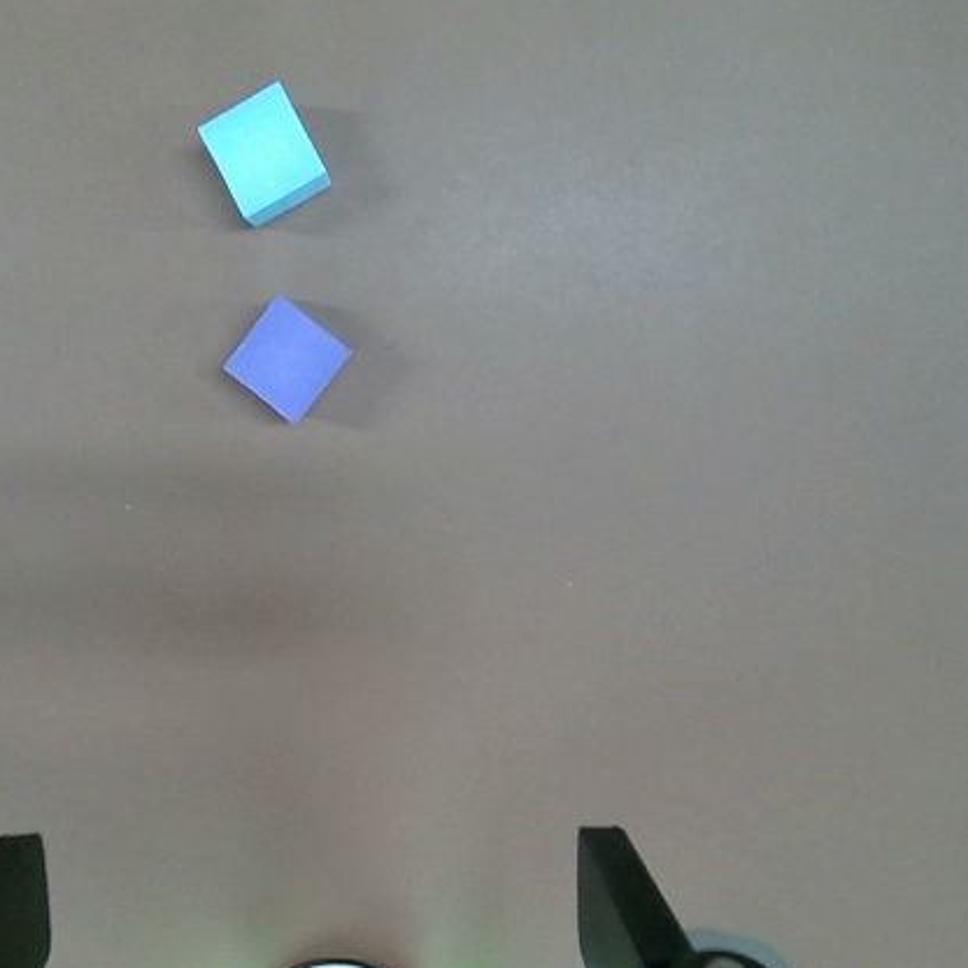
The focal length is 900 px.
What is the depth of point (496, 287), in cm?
62.5
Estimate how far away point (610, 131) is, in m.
0.602
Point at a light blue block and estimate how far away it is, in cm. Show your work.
Position in the image: (261, 147)
Edge pixels: (238, 105), (292, 205)
Size in the image = √((292 - 238)² + (205 - 105)²) = 114 px
Real size ≈ 6.7 cm
Depth = focal length · real size / size in the image = 900 · 6.7 / 114 = 52.9 cm
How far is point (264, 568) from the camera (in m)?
0.672
